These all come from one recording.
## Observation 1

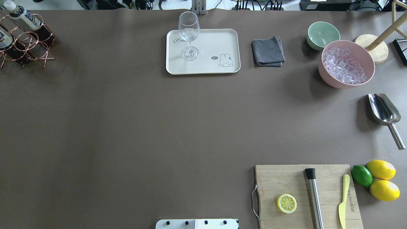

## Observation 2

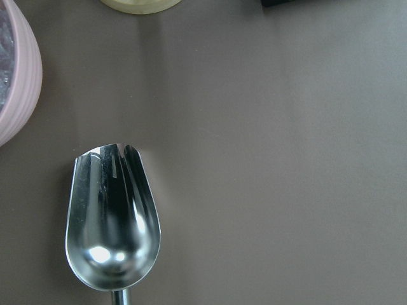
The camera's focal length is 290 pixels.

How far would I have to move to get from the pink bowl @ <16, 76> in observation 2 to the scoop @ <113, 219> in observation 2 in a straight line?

15.8 cm

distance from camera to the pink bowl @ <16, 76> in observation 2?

23.4 cm

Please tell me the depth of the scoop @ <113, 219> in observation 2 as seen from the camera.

30.4 cm

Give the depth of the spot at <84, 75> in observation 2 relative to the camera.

33.1 cm

